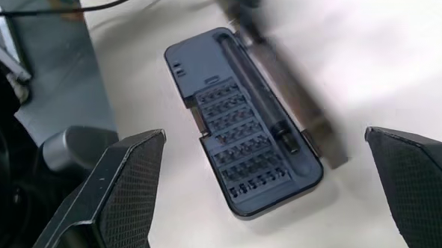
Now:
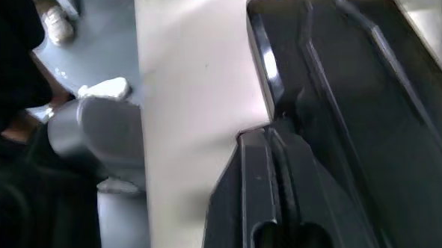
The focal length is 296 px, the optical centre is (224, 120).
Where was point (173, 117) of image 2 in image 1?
[124, 108]
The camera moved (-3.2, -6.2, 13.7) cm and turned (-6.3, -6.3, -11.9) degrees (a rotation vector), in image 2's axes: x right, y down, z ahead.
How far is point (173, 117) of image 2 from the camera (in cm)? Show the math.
In image 1: (124, 108)
Lens distortion: small
Without the rotation = (124, 108) rotated by (6.3, 6.3, 11.9) degrees = (166, 59)
Disparity in y = 59 - 117 = -58 px
Pixels from centre = 59 - 120 = -61 px
Depth = (focal length × move down - pixels from centre × move ahead) / disparity = (296 × (-6.2) - (-61) × 13.7) / (-58) = (-1835.2 - (-835.7)) / (-58) = -999.5 / (-58) = 17.2 cm
